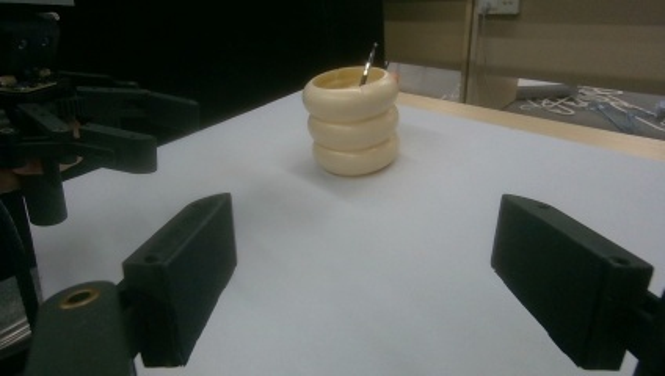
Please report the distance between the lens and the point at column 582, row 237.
69 mm.

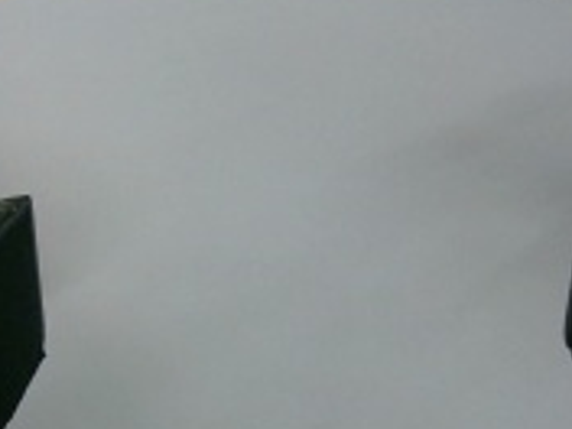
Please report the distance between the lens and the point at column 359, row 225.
300 mm.

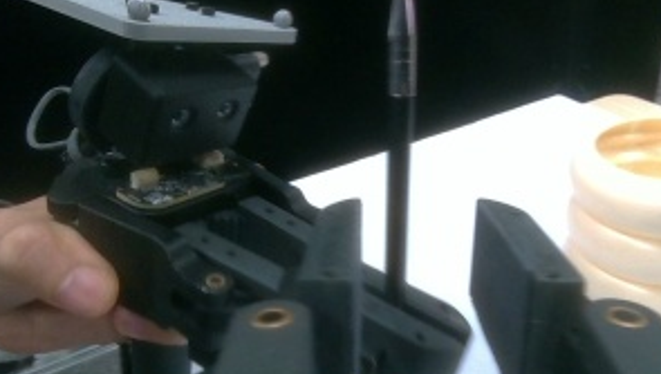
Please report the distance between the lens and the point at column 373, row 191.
456 mm.

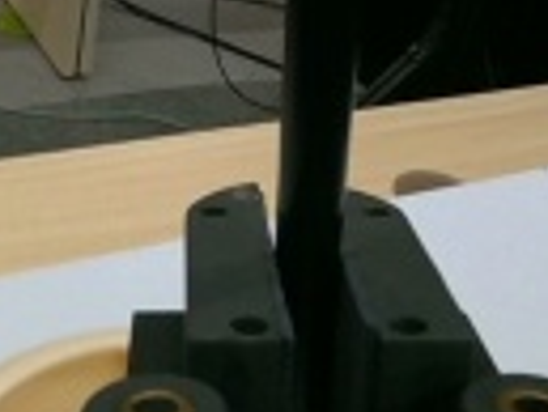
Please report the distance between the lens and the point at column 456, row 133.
528 mm.

